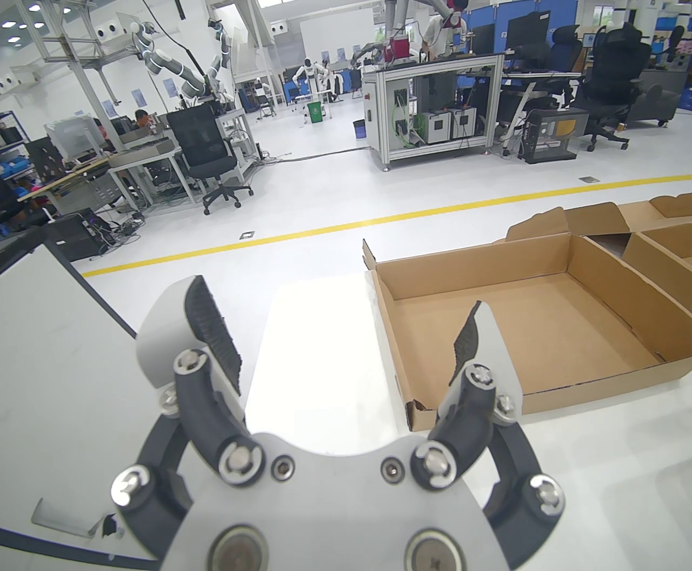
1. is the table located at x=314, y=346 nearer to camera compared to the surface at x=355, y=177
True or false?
True.
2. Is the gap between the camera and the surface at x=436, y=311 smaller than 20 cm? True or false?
False.
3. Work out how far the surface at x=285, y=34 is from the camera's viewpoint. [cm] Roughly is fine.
542
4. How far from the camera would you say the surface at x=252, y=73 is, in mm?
5749
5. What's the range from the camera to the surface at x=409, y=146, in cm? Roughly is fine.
292
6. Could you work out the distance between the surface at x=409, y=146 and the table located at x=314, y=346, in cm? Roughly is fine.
318
